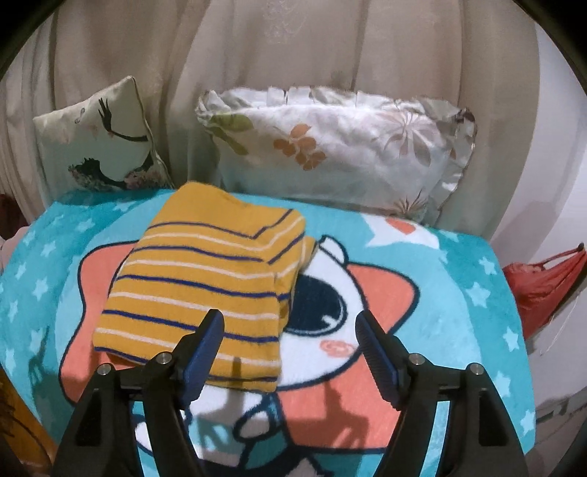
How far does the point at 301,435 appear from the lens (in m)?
0.164

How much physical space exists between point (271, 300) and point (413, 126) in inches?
13.48

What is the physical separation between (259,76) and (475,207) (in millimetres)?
504

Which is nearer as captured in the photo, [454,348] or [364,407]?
[364,407]

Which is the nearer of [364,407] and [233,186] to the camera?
[364,407]

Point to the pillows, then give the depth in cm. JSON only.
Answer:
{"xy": [341, 147], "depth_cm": 32.2}

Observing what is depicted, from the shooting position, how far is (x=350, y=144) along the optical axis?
0.318 metres

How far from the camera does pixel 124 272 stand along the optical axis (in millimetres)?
212

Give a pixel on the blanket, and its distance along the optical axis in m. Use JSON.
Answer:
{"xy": [459, 294], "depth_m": 0.289}

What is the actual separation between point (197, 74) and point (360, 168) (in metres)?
0.344

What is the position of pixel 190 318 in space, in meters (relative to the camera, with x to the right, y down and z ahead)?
(-0.094, 0.062, 0.192)

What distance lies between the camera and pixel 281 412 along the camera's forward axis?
0.180 metres

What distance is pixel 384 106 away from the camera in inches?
11.57

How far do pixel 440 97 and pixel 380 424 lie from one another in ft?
1.634

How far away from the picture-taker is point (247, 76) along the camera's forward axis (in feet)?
0.965

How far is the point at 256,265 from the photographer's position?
0.236m

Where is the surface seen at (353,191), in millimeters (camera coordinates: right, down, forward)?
(115, -108, 381)

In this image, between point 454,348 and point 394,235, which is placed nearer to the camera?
point 454,348

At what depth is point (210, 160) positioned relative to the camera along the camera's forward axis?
1.444 feet
